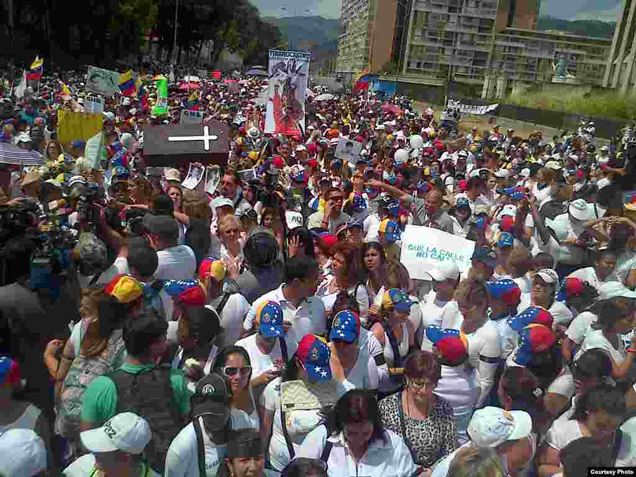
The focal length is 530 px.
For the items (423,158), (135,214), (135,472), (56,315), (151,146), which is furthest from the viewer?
(423,158)

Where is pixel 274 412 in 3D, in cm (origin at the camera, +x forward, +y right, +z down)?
(285, -23, 93)

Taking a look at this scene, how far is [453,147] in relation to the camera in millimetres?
13430

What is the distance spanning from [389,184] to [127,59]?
2205 inches

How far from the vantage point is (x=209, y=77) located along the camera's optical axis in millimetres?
52906

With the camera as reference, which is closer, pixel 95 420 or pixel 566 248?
pixel 95 420

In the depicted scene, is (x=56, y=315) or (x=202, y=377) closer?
(x=202, y=377)

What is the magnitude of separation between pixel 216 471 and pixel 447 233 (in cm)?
312

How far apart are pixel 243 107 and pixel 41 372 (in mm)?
18617

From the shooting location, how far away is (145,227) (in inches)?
168

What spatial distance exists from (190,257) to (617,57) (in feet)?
188

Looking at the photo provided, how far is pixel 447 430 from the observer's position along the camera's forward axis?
2.78 m

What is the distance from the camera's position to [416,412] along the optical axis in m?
2.79

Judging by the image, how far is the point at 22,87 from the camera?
15.7 metres

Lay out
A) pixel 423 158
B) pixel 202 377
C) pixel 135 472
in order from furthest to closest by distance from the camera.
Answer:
pixel 423 158, pixel 202 377, pixel 135 472

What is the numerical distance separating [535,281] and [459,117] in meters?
22.6

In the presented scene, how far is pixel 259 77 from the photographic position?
195 feet

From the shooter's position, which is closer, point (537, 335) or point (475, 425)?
point (475, 425)

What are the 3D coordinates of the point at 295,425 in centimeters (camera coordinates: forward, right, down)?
(269, -11, 94)

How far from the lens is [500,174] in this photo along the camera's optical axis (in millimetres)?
9156

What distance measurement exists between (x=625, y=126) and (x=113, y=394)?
23.4m

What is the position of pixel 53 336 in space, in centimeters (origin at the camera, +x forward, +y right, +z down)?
(335, -167, 62)

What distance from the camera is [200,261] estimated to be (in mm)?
5117
